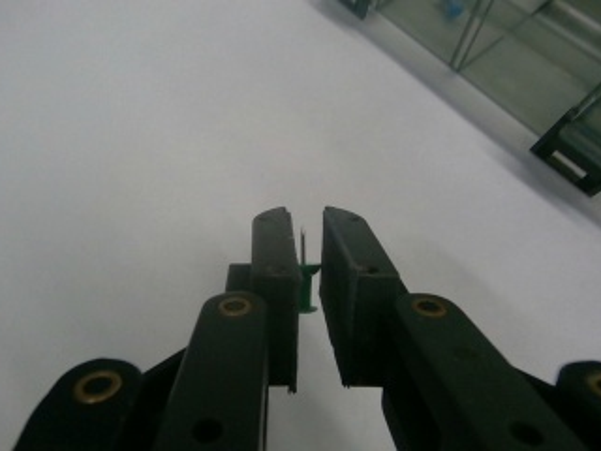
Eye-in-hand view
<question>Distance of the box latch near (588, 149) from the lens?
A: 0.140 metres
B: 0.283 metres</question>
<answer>A: 0.140 metres</answer>
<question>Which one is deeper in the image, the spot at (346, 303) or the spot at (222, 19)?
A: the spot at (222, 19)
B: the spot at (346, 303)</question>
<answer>A: the spot at (222, 19)</answer>
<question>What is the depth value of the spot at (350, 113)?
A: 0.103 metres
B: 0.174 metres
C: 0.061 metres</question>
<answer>B: 0.174 metres</answer>
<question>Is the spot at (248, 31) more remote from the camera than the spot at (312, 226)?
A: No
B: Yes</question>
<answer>B: Yes</answer>
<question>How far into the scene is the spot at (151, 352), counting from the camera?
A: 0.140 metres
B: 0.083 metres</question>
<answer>A: 0.140 metres</answer>
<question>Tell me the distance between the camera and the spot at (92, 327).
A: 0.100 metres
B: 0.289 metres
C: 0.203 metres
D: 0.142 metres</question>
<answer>D: 0.142 metres</answer>
